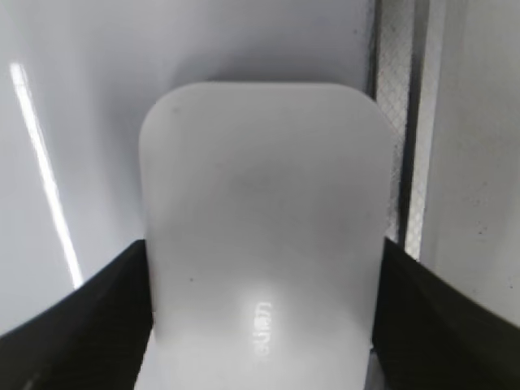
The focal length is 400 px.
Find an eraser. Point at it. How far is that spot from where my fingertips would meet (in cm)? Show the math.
Where the fingertips would meet: at (258, 263), depth ≈ 12.1 cm
Eraser: at (260, 202), depth ≈ 9.8 cm
Ahead = object depth - fingertip depth = 9.8 - 12.1 = -2.3 cm
Right of the fingertips ≈ 0.1 cm
Down from the fingertips ≈ -2.0 cm
Total distance = sqrt(ahead^2 + right^2 + down^2) = sqrt((-2.3)^2 + 0.1^2 + (-2.0)^2) = 3.0 cm
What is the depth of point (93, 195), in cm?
14.2
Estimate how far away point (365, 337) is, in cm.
10.9
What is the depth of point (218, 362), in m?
0.111
